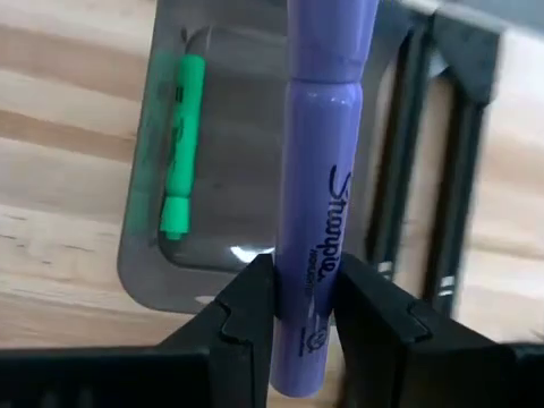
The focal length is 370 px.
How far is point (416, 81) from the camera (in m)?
0.285
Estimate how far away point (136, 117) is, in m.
0.256
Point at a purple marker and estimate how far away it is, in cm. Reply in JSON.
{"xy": [315, 135], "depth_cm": 7.6}
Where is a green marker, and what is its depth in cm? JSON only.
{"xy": [177, 147], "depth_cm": 24.8}
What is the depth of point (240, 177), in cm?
27.1
